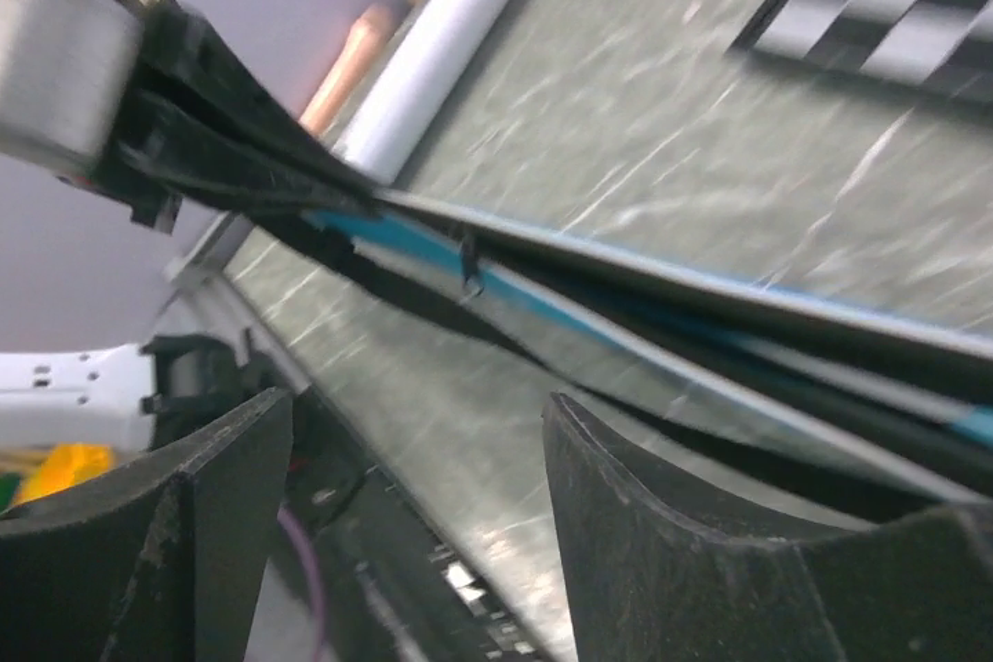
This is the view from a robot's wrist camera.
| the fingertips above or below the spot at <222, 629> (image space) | above |
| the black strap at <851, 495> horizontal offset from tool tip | right by 219 mm |
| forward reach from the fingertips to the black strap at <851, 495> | 50 mm |
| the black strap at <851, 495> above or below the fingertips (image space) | below |
